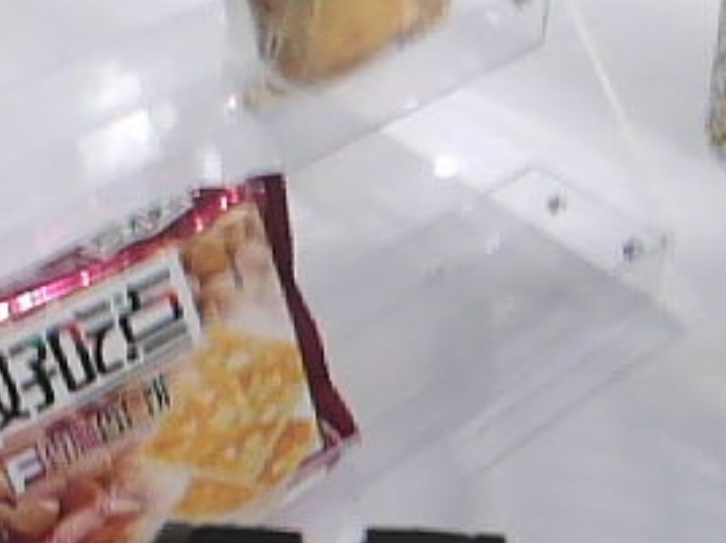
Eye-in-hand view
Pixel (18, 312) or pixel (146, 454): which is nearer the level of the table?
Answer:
Pixel (146, 454)
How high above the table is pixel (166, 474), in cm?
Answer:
Around 5.6 centimeters
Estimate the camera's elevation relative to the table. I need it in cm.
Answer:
Around 39.1 centimeters
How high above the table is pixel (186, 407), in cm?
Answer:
Around 7.5 centimeters
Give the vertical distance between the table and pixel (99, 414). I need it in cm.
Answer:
Around 8.8 centimeters
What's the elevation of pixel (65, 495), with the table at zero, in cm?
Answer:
Around 6.9 centimeters
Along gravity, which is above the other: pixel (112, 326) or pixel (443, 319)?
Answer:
Pixel (112, 326)
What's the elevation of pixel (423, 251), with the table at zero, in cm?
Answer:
Around 0.0 centimeters
